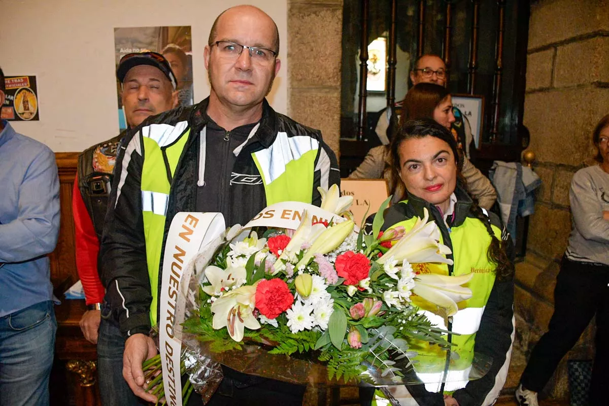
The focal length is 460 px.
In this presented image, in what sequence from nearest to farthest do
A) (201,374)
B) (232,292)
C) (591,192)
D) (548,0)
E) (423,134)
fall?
(232,292) < (201,374) < (423,134) < (591,192) < (548,0)

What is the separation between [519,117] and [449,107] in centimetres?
130

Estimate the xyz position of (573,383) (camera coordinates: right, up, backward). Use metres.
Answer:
(1.70, -1.14, -2.92)

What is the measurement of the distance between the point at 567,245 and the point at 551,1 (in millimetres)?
1661

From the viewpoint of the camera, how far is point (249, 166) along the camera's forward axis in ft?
4.81

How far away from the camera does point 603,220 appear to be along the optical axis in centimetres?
254

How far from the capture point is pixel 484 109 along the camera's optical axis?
3426 millimetres

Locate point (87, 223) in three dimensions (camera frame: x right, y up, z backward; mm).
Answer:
(-913, -84, -1943)

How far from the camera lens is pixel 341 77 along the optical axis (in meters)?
3.15

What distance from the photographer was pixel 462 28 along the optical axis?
3285 millimetres

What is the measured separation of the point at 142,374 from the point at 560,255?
2.91m

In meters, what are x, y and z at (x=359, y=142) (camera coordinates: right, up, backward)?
(0.38, 0.42, -3.21)

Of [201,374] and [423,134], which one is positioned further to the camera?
[423,134]

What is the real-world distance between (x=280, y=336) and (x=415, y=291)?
0.98ft

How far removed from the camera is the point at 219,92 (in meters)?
1.44

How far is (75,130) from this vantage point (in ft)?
9.26

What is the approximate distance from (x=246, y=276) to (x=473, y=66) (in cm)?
293

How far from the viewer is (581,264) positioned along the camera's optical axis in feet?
8.70

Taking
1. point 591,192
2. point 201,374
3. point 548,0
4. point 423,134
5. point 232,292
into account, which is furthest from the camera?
point 548,0

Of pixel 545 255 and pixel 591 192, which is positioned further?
pixel 545 255

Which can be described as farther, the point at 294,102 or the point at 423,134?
the point at 294,102

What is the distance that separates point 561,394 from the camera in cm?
306

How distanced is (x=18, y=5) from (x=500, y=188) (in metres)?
3.24
